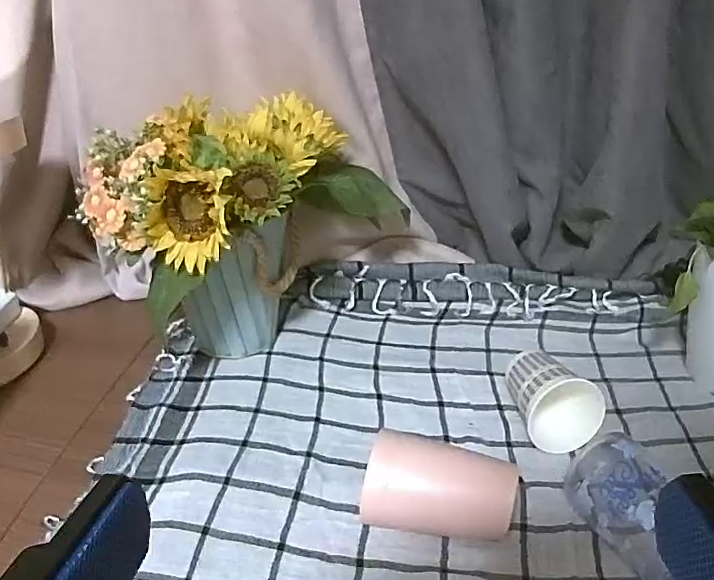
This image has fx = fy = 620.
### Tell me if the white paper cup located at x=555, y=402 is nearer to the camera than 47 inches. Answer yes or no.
Yes

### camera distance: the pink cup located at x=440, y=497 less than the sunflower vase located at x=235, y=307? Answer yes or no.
Yes

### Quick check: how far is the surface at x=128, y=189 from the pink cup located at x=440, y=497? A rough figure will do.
14 inches

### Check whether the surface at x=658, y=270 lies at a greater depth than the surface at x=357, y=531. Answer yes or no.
Yes

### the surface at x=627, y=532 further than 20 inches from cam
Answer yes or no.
No

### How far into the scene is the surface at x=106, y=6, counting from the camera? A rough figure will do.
24 inches

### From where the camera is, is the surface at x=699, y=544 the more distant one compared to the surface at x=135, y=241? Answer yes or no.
No

